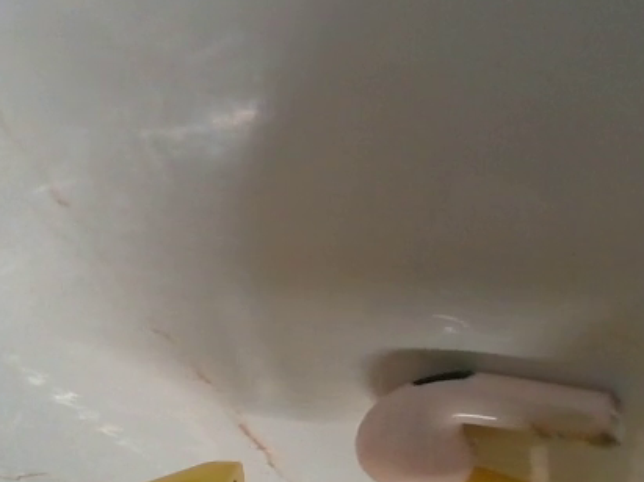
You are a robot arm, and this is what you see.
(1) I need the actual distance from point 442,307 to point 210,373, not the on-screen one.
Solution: Approximately 4.2 cm.
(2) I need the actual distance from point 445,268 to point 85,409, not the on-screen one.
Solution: Approximately 8.5 cm.
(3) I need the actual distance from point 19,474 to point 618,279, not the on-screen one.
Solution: Approximately 15.9 cm.
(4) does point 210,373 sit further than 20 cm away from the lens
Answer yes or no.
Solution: No
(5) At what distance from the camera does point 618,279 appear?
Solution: 6.1 cm, roughly.
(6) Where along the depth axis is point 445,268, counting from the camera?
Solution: I'd say 6.7 cm.
